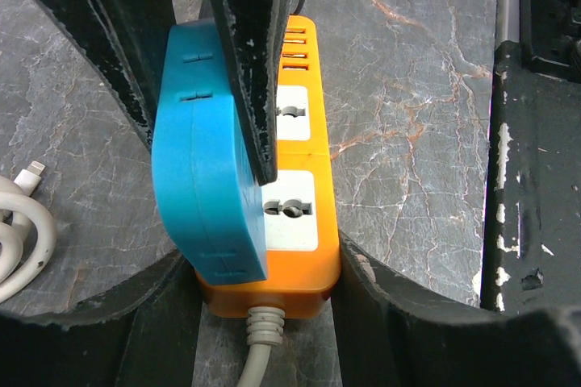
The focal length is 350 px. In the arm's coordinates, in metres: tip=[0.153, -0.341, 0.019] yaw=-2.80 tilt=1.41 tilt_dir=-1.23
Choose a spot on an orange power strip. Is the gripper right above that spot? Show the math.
Orange power strip: pixel (304, 270)
Going straight down, the gripper lands at: (267, 238)
Error right in the image ≈ 0.012 m
Error up in the image ≈ -0.022 m
Image right, in the arm's axes = (cos(yaw), sin(yaw)) = (cos(-2.80), sin(-2.80)) = (-0.942, -0.335)
Image up, in the arm's axes = (-sin(yaw), cos(yaw)) = (0.335, -0.942)
Move = error right × image right + error up × image up = 0.012 × (-0.942, -0.335) + (-0.022) × (0.335, -0.942) = (-0.019, 0.017) m
New position = tip + move = (0.153, -0.341) + (-0.019, 0.017) = (0.134, -0.324) m
Distance to move = √((-0.019)² + 0.017²) = 0.025 m
Lined up (within 0.02 m)? 0.025 ≥ 0.02, so no
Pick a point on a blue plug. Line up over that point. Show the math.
Blue plug: pixel (203, 177)
Going straight down, the gripper lands at: (267, 238)
Error right in the image ≈ -0.012 m
Error up in the image ≈ -0.023 m, ignoring height (the point only appears above the landing spot because of the viewpoint)
Image right, in the arm's axes = (cos(yaw), sin(yaw)) = (cos(-2.80), sin(-2.80)) = (-0.942, -0.335)
Image up, in the arm's axes = (-sin(yaw), cos(yaw)) = (0.335, -0.942)
Move = error right × image right + error up × image up = -0.012 × (-0.942, -0.335) + (-0.023) × (0.335, -0.942) = (0.004, 0.026) m
New position = tip + move = (0.153, -0.341) + (0.004, 0.026) = (0.157, -0.315) m
Distance to move = √(0.004² + 0.026²) = 0.026 m
Lined up before the move (within 0.02 m)? 0.026 ≥ 0.02, so no
